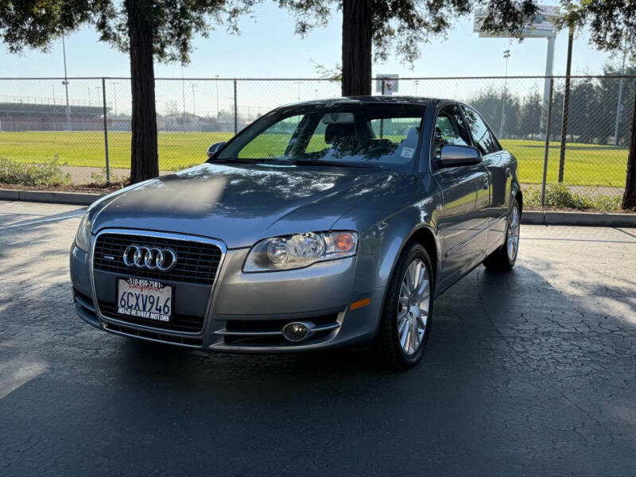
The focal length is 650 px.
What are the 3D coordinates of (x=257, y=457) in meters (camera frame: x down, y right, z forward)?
(0.95, -0.27, 2.82)

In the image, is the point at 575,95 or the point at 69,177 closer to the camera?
the point at 69,177

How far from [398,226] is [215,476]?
1663 mm

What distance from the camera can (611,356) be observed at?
13.6 feet

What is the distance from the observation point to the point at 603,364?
3.99 metres

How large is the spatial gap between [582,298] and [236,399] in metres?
3.45

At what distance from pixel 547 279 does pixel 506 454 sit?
3701 millimetres

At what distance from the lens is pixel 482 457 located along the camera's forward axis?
112 inches

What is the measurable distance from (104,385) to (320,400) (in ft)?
3.96

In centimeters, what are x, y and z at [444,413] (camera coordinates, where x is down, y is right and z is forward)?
(89, 64, 329)

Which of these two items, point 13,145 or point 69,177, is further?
point 13,145

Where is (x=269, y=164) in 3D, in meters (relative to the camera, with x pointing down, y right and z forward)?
(-0.53, -0.35, 4.68)

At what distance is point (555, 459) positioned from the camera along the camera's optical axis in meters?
2.83

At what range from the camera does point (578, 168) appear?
2488cm

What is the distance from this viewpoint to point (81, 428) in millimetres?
3078

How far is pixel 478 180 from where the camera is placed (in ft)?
16.9

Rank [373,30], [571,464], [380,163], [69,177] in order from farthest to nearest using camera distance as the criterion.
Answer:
[69,177] → [373,30] → [380,163] → [571,464]

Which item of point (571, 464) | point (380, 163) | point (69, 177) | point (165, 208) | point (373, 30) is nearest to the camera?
point (571, 464)

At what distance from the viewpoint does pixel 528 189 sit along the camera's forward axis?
43.4 ft

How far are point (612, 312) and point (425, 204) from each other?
2179 mm

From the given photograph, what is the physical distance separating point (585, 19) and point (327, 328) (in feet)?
31.0

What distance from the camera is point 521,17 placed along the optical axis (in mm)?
10617

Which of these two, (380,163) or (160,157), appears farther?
(160,157)
